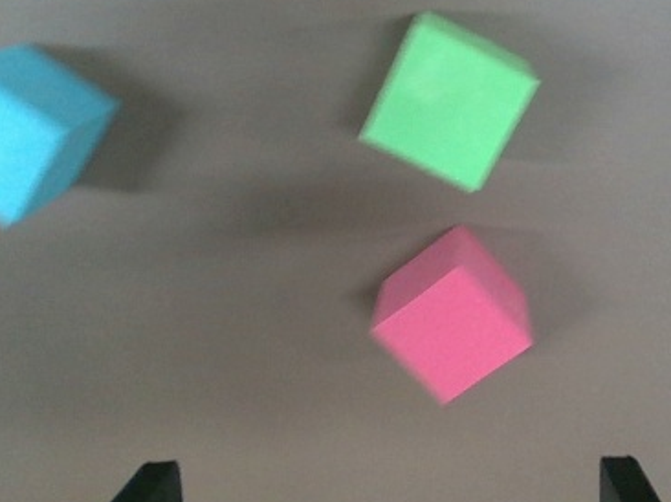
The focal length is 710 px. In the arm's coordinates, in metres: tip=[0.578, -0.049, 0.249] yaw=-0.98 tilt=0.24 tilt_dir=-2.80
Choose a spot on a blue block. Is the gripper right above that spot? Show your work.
Blue block: pixel (10, 129)
Where the gripper would land: (444, 159)
Gap right in the image ≈ -0.208 m
Gap up in the image ≈ 0.034 m
Image right, in the arm's axes = (cos(yaw), sin(yaw)) = (cos(-0.98), sin(-0.98)) = (0.557, -0.830)
Image up, in the arm's axes = (-sin(yaw), cos(yaw)) = (0.830, 0.557)
Move = gap right × image right + gap up × image up = -0.208 × (0.557, -0.830) + 0.034 × (0.830, 0.557) = (-0.088, 0.192) m
Target = tip + move = (0.578, -0.049) + (-0.088, 0.192) = (0.490, 0.143) m
Length of the move = √((-0.088)² + 0.192²) = 0.211 m
Lined up (within 0.02 m)? 0.211 ≥ 0.02, so no
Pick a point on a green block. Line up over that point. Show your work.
Green block: pixel (455, 98)
Where the gripper would land: (444, 159)
Gap right in the image ≈ 0.008 m
Gap up in the image ≈ 0.045 m
Image right, in the arm's axes = (cos(yaw), sin(yaw)) = (cos(-0.98), sin(-0.98)) = (0.557, -0.830)
Image up, in the arm's axes = (-sin(yaw), cos(yaw)) = (0.830, 0.557)
Move = gap right × image right + gap up × image up = 0.008 × (0.557, -0.830) + 0.045 × (0.830, 0.557) = (0.042, 0.018) m
Target = tip + move = (0.578, -0.049) + (0.042, 0.018) = (0.620, -0.031) m
Length of the move = √(0.042² + 0.018²) = 0.046 m
Already lined up (within 0.02 m)? 0.046 ≥ 0.02, so no
